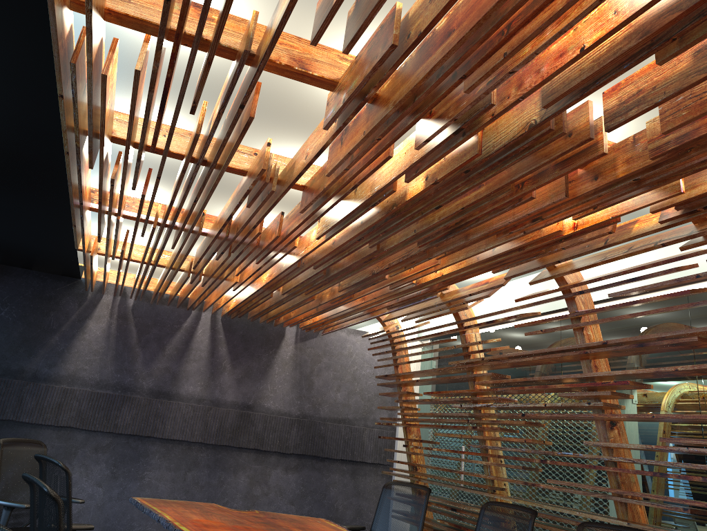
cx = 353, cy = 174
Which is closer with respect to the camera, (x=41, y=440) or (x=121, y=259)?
(x=121, y=259)

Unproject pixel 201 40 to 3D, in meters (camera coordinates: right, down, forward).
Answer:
(-0.69, -0.61, 2.75)

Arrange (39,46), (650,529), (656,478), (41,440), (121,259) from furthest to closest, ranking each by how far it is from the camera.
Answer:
(41,440), (121,259), (656,478), (650,529), (39,46)

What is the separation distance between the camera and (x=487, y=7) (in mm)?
2092

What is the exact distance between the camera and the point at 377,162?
11.0 feet

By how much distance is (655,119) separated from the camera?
292 cm

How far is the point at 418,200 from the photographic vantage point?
3.74 metres

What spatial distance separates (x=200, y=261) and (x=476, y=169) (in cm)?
380

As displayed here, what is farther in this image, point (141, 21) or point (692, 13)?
point (141, 21)

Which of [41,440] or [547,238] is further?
[41,440]

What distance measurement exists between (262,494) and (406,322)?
10.4 feet

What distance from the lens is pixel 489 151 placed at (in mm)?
3075

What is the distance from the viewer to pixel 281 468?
8137 mm

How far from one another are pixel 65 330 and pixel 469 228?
6.00 m

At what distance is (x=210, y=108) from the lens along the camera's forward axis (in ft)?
14.2

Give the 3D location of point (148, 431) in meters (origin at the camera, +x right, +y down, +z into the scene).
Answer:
(-2.60, 3.25, 7.69)

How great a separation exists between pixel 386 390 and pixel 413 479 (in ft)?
7.63

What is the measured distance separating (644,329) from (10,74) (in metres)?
5.40

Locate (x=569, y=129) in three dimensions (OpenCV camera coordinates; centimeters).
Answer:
(106, -22, 295)

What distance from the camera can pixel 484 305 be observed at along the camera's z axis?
7.91 meters

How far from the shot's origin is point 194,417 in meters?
7.93

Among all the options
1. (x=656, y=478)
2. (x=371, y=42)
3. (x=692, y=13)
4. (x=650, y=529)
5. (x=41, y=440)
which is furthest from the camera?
(x=41, y=440)

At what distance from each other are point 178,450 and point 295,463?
1.57m
